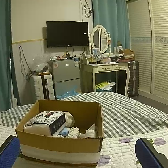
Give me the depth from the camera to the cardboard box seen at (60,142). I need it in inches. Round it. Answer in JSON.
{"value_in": 11}
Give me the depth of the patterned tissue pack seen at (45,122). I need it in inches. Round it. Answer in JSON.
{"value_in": 13}
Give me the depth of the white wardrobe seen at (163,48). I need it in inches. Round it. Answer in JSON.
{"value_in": 79}
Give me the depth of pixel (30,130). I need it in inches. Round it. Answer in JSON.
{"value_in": 13}
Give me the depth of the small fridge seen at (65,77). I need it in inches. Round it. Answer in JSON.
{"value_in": 77}
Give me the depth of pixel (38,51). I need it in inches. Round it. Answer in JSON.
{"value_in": 81}
